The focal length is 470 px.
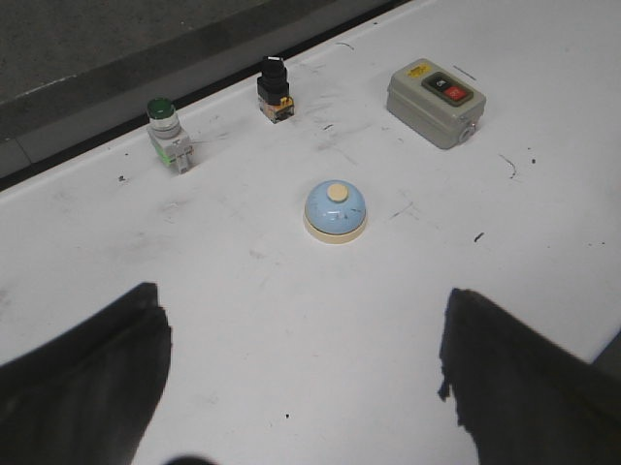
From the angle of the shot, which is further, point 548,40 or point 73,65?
point 548,40

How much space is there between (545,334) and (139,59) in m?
0.460

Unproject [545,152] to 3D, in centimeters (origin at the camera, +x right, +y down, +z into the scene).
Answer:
(26.2, -6.5, 53.6)

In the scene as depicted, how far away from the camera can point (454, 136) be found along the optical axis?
518 mm

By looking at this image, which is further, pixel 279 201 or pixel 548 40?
pixel 548 40

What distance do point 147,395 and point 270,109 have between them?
477 millimetres

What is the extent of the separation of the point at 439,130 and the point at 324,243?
0.185 meters

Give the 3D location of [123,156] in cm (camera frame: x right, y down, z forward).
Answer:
(-20.4, -5.9, 52.0)

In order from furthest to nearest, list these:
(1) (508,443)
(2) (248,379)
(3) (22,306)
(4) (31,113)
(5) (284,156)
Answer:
(5) (284,156)
(4) (31,113)
(3) (22,306)
(2) (248,379)
(1) (508,443)

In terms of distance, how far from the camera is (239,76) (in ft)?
1.980

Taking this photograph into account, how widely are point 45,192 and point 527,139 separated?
1.723ft

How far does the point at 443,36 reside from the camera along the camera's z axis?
67.0 centimetres

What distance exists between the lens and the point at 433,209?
19.13 inches

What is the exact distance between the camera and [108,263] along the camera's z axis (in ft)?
1.445

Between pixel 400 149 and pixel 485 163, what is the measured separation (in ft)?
0.307

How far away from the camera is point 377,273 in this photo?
1.442 feet

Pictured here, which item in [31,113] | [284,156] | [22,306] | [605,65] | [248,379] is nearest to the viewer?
[248,379]

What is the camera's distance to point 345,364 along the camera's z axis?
0.387 metres

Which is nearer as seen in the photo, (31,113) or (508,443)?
(508,443)

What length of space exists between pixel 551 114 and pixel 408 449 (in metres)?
0.425

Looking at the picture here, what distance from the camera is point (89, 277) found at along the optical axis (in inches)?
16.97

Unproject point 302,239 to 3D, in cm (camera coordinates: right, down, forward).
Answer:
(-0.9, 2.8, 46.1)

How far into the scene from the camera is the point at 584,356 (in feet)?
1.292
